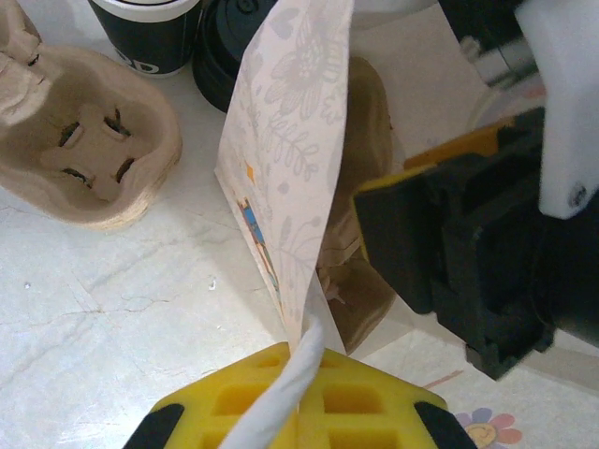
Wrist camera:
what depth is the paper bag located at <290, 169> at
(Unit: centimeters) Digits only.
8.9
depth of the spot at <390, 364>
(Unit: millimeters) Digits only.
347
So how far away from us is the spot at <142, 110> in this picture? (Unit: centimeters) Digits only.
25.0
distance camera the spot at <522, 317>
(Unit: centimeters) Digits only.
11.4
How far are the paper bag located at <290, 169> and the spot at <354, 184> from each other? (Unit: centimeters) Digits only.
17.5
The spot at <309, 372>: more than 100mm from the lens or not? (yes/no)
No.
